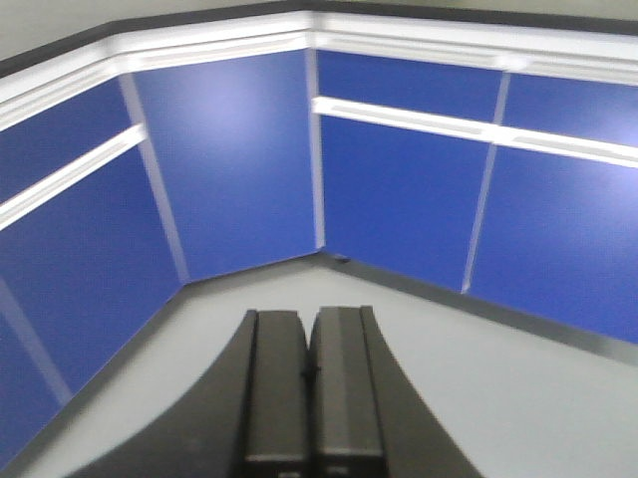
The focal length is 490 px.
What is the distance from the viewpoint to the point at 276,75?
103.0 centimetres

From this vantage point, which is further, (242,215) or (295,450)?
(242,215)

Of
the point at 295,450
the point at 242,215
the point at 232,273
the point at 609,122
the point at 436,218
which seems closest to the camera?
the point at 295,450

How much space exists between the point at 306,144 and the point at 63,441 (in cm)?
82.3

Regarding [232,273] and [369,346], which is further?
[232,273]

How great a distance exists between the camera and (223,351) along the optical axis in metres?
0.102

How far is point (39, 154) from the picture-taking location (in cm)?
82.8

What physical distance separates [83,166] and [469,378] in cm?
90.8

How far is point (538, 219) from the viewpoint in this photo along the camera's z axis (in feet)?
3.306

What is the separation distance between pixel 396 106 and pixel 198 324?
735mm

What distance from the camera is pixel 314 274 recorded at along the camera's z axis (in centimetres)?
140.7

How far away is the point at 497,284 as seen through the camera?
1153mm

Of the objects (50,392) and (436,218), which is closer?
(50,392)

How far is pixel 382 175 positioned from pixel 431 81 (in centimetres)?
25.3

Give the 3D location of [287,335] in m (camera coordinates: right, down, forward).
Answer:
(-0.005, 0.026, 0.110)

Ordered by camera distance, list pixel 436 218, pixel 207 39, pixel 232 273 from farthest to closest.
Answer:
1. pixel 232 273
2. pixel 436 218
3. pixel 207 39

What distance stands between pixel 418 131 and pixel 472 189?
16.9 centimetres

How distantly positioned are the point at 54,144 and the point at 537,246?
0.959 meters

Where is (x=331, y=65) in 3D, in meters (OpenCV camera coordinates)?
(0.046, -0.316, 1.020)

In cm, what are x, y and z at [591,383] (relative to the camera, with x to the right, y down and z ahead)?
(60.2, 35.5, 105.7)

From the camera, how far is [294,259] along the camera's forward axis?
1.466 metres

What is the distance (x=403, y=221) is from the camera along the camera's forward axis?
1175 millimetres

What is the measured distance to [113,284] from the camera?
1045 mm
